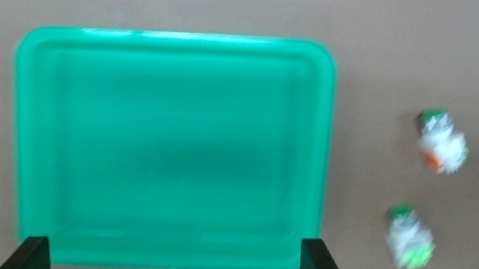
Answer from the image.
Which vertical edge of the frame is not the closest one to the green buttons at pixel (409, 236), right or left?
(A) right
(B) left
B
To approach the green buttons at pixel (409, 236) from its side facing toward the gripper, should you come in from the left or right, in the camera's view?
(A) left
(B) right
A
